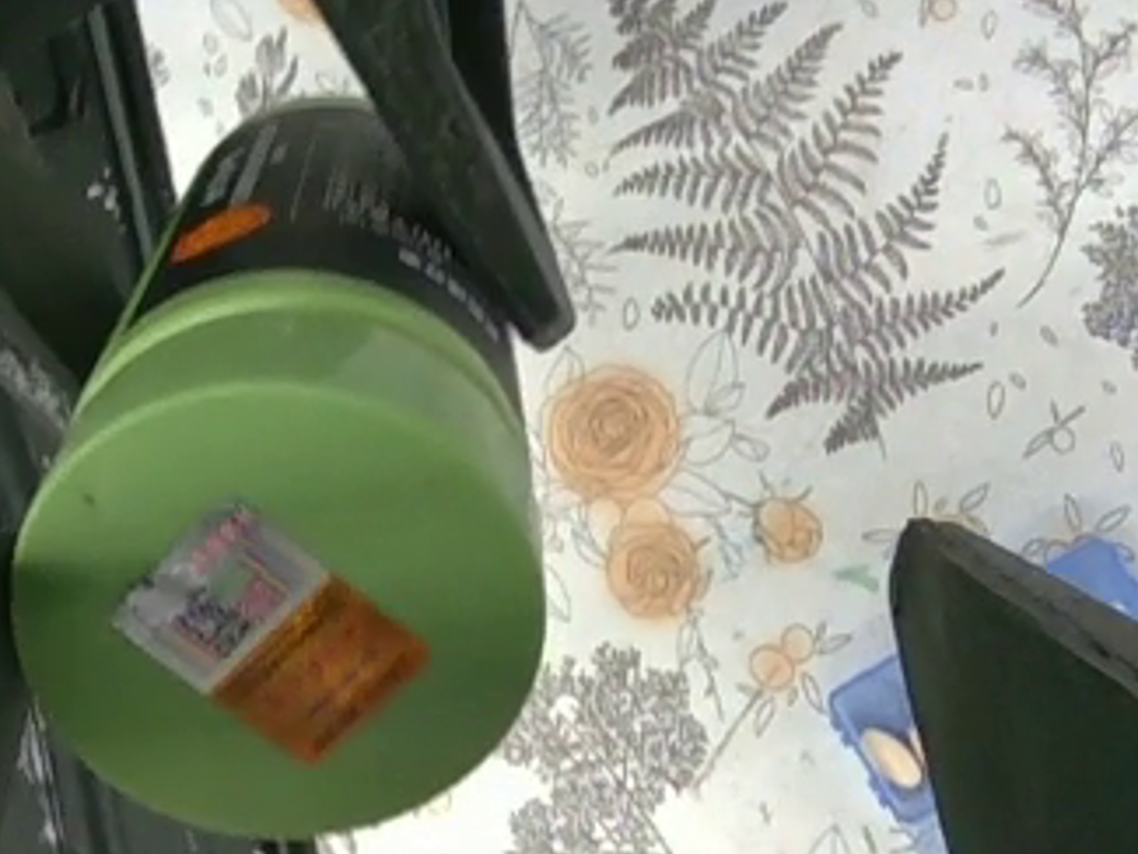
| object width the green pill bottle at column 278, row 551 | 0.05 metres |
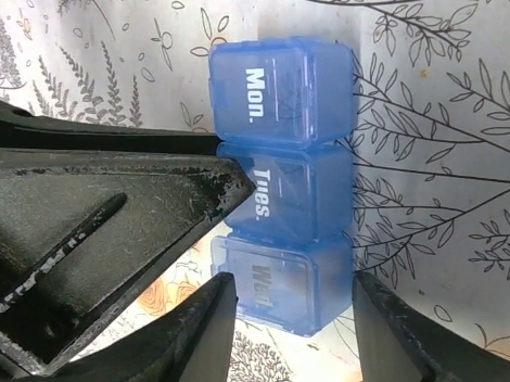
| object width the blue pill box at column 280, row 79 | 0.03 metres |
